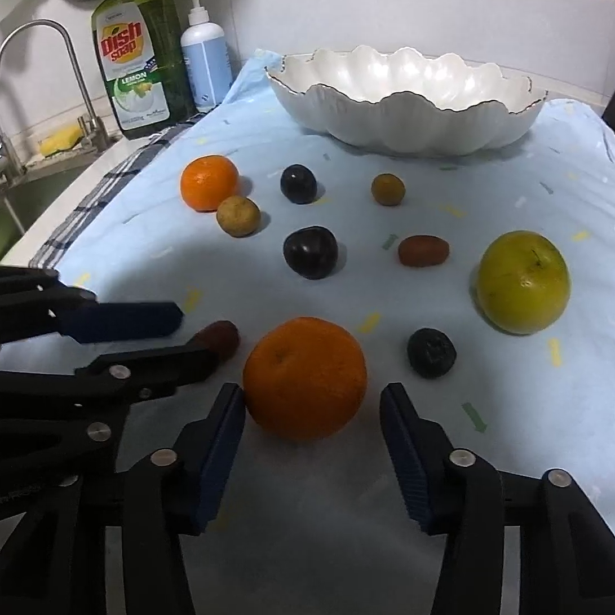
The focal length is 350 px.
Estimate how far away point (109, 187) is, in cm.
29.6
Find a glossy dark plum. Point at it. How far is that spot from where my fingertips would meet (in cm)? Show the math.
Where the fingertips would meet: at (314, 392), depth: about 12.9 cm
Glossy dark plum: at (310, 252), depth: about 17.7 cm
Forward = object depth - fingertip depth = 17.7 - 12.9 = 4.8 cm
Right of the fingertips: about -0.2 cm
Down from the fingertips: about -5.9 cm
Distance = sqrt(forward^2 + right^2 + down^2) = sqrt(4.8^2 + (-0.2)^2 + (-5.9)^2) = 7.6 cm
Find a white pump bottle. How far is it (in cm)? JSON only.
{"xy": [204, 58], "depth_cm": 35.8}
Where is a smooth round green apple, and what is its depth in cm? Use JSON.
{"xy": [523, 281], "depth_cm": 12.8}
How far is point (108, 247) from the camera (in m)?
0.220
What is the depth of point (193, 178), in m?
0.225
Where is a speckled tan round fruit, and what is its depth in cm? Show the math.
Pixel: (238, 215)
Edge pixels: (226, 198), (251, 235)
Apparent size = sqrt((251 - 226)^2 + (235 - 198)^2) = 45 px
True size: about 2.9 cm
Distance from the camera = focal length * true size / apparent size = 350 * 2.9 / 45 = 22.6 cm
